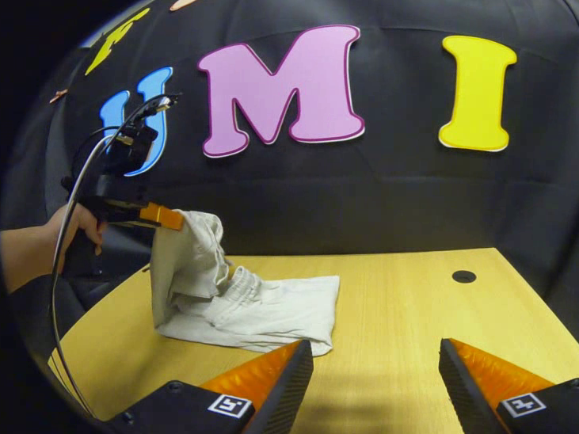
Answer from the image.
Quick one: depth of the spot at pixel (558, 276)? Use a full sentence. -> Looking through the camera, the spot at pixel (558, 276) is about 353 millimetres away.
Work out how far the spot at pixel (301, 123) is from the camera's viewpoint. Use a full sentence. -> Seen from the camera, the spot at pixel (301, 123) lies at a depth of 497 millimetres.
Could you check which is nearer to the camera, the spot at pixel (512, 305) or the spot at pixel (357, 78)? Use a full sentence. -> Checking the spot at pixel (512, 305) against the spot at pixel (357, 78), the one with less depth is the spot at pixel (512, 305).
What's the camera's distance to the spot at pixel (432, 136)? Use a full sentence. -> The spot at pixel (432, 136) is at a depth of 425 millimetres.
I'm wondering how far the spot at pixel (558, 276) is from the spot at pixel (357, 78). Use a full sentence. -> The straight-line distance between the spot at pixel (357, 78) and the spot at pixel (558, 276) is 742 millimetres.
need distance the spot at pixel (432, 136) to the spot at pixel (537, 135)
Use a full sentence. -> Between the spot at pixel (432, 136) and the spot at pixel (537, 135), the distance is 253 millimetres.
